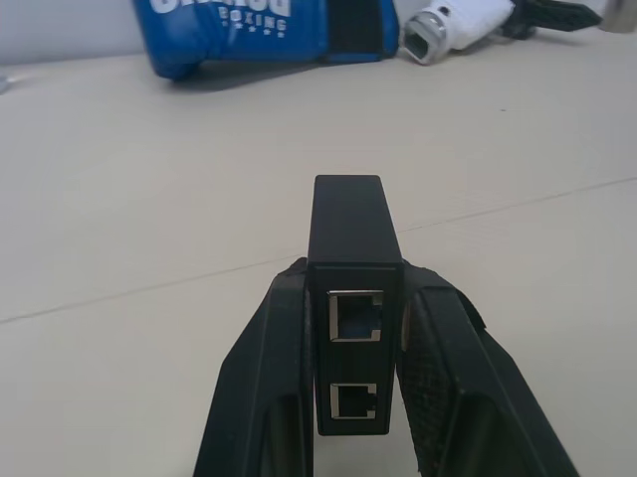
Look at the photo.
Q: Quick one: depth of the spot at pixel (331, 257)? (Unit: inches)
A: 3.2 inches.
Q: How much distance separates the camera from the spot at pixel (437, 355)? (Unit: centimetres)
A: 6.3 centimetres.
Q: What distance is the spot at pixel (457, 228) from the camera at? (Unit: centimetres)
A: 21.8 centimetres.
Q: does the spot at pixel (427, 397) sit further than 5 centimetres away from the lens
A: Yes.
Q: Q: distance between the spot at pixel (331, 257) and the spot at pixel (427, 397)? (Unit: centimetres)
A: 3.1 centimetres.
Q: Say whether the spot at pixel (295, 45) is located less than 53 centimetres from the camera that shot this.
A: Yes.
